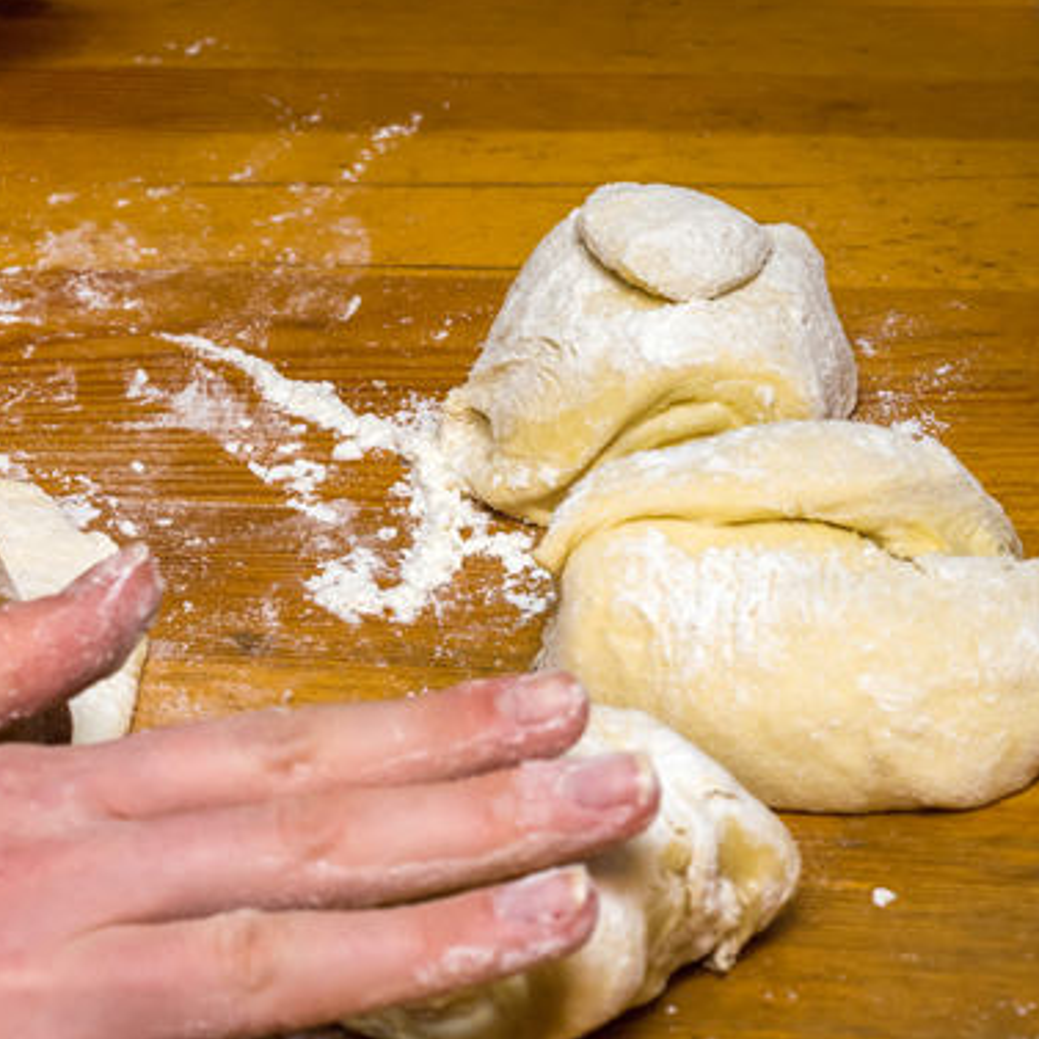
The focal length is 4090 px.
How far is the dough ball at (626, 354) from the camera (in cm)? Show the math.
Endpoints: (443, 412), (827, 276)
True size ≈ 7.8 cm
Apparent size = √((827 − 443)² + (412 − 276)²) = 407 px
Distance from the camera = focal length × true size ÷ apparent size = 4090 × 7.8 ÷ 407 = 78.4 cm
